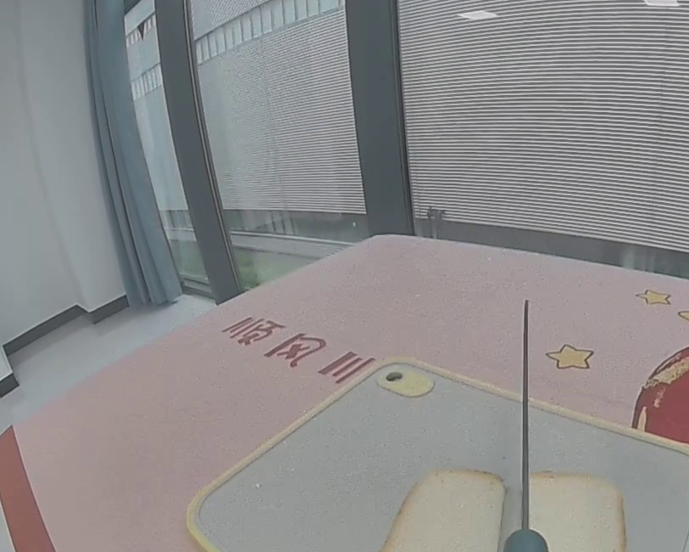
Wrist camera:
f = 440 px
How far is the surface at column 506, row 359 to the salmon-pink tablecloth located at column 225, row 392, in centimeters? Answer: Around 22.8 cm.
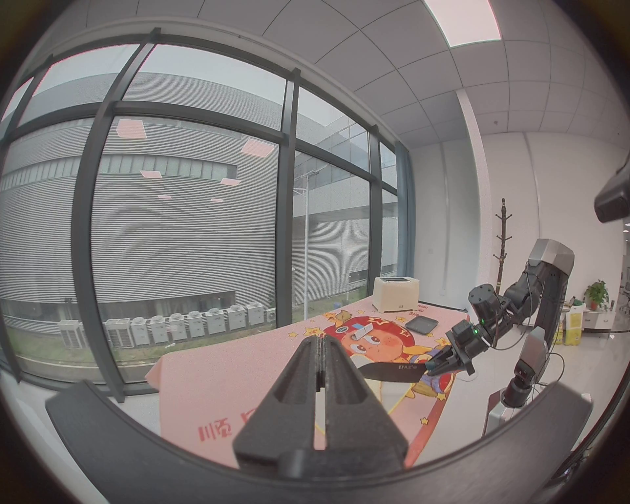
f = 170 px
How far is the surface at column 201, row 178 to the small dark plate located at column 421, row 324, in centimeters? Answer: Around 154.7 cm.
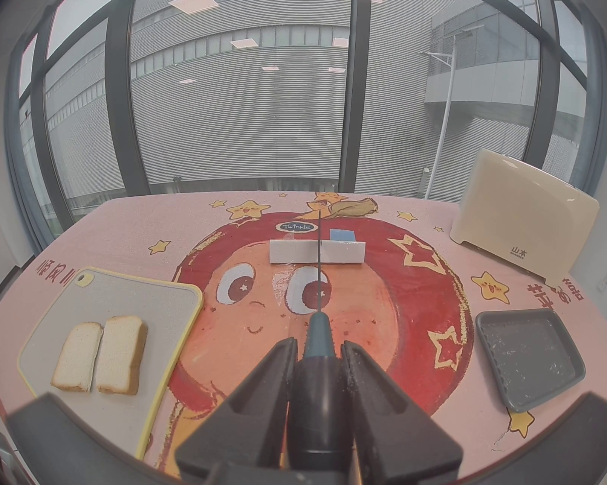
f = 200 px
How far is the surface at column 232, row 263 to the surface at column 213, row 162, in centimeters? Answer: Around 115.7 cm.
